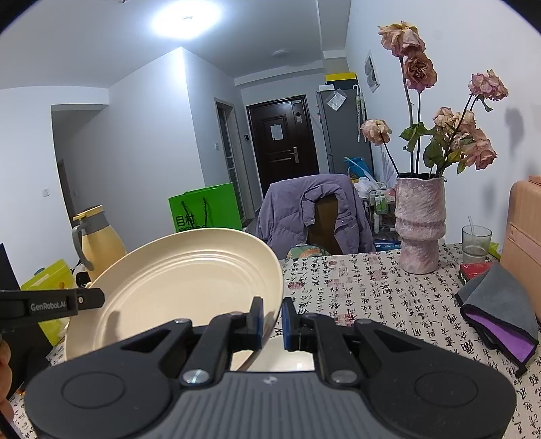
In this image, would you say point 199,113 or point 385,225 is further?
point 199,113

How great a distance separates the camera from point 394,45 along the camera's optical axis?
28.9 centimetres

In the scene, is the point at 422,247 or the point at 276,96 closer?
the point at 422,247

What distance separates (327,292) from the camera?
597 mm

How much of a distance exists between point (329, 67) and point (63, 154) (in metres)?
4.817

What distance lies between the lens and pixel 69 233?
7.511 feet

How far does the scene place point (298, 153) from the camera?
4.804 meters

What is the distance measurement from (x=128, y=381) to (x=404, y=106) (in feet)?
6.033

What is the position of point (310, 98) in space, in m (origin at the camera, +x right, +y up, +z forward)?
(0.769, 2.852, 4.315)

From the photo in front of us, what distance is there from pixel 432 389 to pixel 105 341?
228 mm

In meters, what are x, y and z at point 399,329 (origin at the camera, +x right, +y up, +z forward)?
(0.243, -0.163, 0.414)

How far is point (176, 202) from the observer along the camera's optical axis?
68.3 cm

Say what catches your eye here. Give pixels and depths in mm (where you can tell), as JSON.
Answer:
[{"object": "plate", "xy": [182, 280], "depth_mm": 216}, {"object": "white dish", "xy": [280, 358], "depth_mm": 389}, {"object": "glass", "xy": [476, 239]}, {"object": "grey-purple cloth", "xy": [500, 307]}]

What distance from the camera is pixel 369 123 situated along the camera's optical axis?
0.543 meters

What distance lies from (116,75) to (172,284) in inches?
152.41

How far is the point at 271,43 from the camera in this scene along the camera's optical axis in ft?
9.243

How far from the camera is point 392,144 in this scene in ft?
6.022

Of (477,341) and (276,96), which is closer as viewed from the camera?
(477,341)
